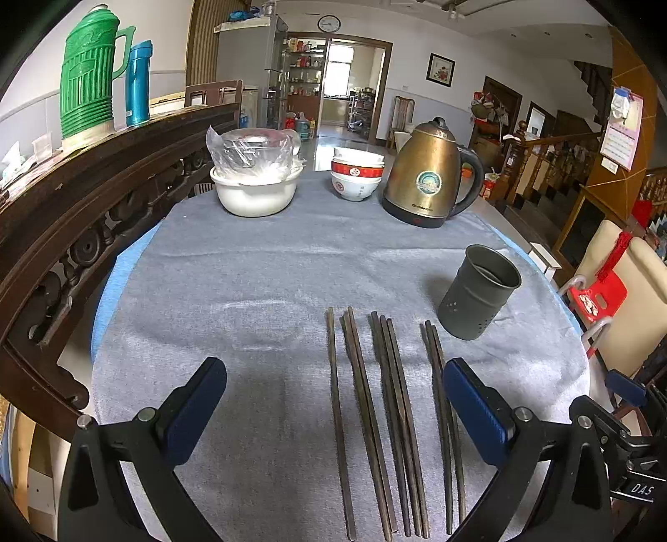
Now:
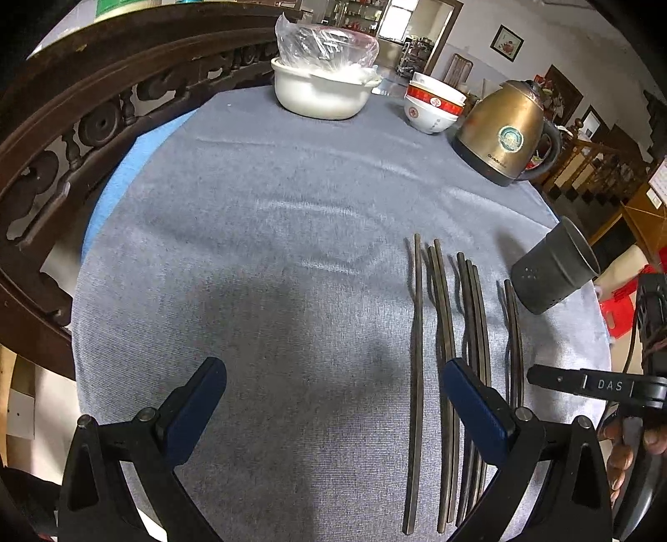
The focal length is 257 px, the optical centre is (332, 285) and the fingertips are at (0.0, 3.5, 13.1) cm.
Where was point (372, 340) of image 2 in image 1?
[299, 395]
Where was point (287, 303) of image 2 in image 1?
[235, 378]
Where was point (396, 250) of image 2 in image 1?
[317, 324]
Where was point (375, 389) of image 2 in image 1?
[305, 430]
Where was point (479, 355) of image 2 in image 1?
[395, 394]
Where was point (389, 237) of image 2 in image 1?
[312, 314]
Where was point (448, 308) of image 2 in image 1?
[361, 361]
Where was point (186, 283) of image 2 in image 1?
[169, 371]
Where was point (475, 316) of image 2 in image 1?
[390, 362]
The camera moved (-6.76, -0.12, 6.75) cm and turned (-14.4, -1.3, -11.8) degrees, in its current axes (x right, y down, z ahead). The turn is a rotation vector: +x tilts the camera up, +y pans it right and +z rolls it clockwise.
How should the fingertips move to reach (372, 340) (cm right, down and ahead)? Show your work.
Match in image 1: (299, 395)
Lens distortion: too large to triangulate
Depth ≈ 17.2 cm
Right of the camera = (x - centre x) × depth / focal length = (372 - 332) × 17.2 / 257 = 2.7 cm
Down from the camera = (y - centre y) × depth / focal length = (340 - 285) × 17.2 / 257 = 3.7 cm
Offset = (right, down, depth) - fingertips = (2.7, 3.7, 17.2) - (0.0, 3.5, 13.1) = (2.7, 0.2, 4.1) cm
Between the fingers? no
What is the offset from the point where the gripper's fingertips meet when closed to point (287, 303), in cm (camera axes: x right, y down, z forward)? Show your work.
Match in image 1: (235, 378)
Lens distortion: too large to triangulate
Depth ≈ 17.0 cm
Right of the camera = (x - centre x) × depth / focal length = (287 - 332) × 17.0 / 257 = -3.0 cm
Down from the camera = (y - centre y) × depth / focal length = (303 - 285) × 17.0 / 257 = 1.2 cm
Offset = (right, down, depth) - fingertips = (-3.0, 1.2, 17.0) - (0.0, 3.5, 13.1) = (-3.0, -2.3, 3.9) cm
Between the fingers? no
